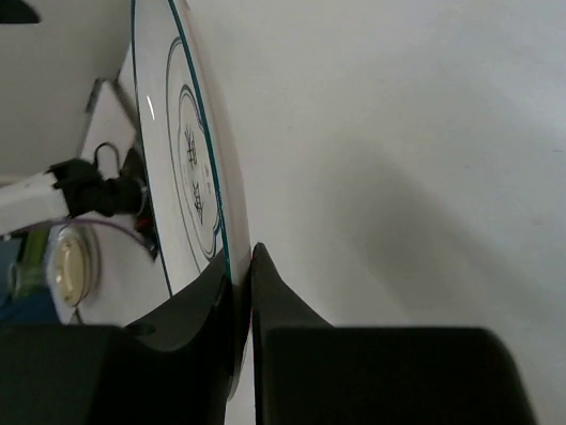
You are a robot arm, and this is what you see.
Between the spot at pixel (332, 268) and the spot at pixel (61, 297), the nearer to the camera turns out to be the spot at pixel (332, 268).
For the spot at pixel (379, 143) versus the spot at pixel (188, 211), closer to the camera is the spot at pixel (188, 211).
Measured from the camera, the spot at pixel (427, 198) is 36.5 cm away.
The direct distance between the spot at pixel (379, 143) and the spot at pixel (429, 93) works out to 6.2 cm.
